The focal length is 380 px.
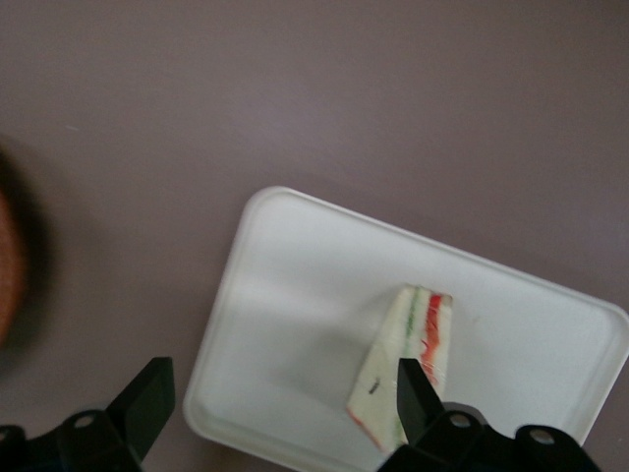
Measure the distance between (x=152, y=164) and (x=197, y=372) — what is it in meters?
0.207

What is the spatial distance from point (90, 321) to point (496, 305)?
0.397 metres

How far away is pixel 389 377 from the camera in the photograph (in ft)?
1.124

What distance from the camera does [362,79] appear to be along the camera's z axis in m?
0.338

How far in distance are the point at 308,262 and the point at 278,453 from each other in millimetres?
201

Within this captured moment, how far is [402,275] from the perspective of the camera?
1.167 feet

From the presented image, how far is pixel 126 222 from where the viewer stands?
367 millimetres

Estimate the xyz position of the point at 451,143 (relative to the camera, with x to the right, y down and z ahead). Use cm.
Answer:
(12.0, -8.8, 33.9)

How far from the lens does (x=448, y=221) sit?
34.8 cm

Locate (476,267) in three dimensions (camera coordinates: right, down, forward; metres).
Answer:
(0.146, 0.025, 0.350)

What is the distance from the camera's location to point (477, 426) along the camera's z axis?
10.2cm

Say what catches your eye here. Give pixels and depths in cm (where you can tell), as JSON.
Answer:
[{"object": "tray", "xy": [295, 276], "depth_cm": 36.2}, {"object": "sandwich", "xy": [390, 352]}]

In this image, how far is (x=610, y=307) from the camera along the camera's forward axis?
1.136 ft

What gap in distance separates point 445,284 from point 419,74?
0.625 ft

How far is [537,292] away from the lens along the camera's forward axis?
35.0 centimetres

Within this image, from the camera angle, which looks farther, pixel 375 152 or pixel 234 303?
pixel 234 303
